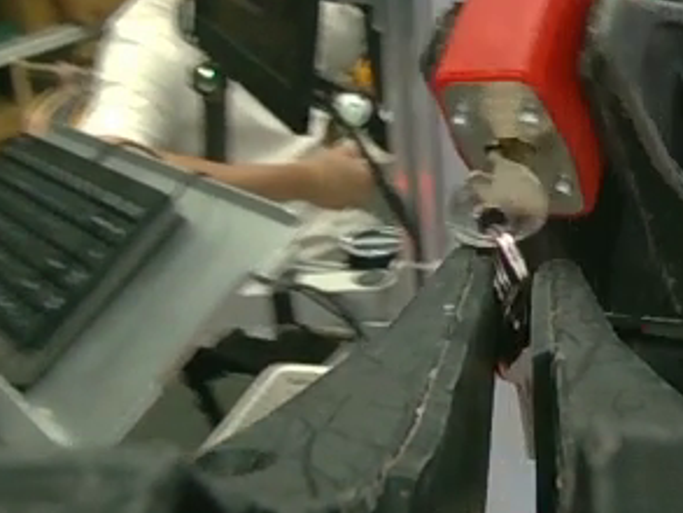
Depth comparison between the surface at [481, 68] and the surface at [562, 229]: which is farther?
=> the surface at [562, 229]
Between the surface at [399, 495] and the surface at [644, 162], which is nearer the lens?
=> the surface at [399, 495]
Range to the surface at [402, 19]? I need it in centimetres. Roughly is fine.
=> 68 centimeters
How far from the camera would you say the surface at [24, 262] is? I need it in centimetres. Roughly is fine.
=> 75 centimeters
